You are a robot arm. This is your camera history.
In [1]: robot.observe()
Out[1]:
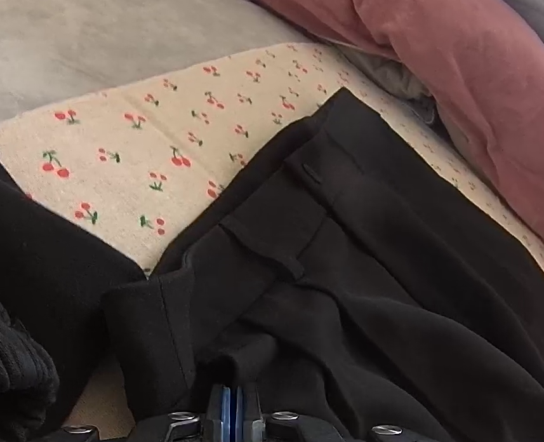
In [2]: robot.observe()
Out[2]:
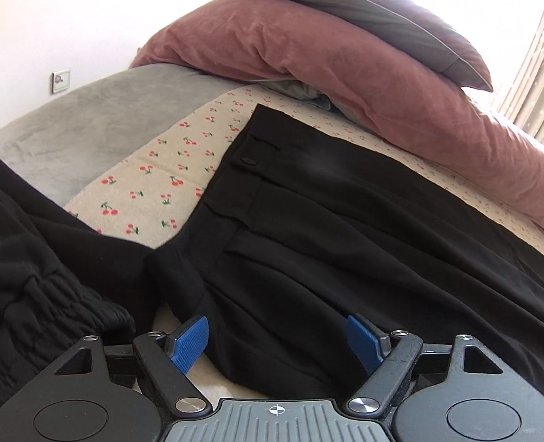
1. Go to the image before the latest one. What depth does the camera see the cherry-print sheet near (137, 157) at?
~24.7 cm
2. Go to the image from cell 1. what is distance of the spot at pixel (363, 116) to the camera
~38.7 cm
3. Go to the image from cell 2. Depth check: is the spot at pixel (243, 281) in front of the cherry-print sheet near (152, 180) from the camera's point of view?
Yes
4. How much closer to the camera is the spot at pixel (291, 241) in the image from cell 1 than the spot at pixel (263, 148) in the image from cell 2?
9.3 cm
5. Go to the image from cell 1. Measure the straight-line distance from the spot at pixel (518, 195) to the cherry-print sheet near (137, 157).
~44.4 cm
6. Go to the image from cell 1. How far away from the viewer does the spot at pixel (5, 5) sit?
~28.3 cm
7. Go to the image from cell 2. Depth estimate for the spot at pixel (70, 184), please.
~23.6 cm
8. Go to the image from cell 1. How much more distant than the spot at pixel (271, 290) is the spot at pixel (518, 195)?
~28.8 cm
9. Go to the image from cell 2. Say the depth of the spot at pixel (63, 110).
~32.0 cm
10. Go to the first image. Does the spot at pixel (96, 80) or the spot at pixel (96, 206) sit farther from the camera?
The spot at pixel (96, 80)
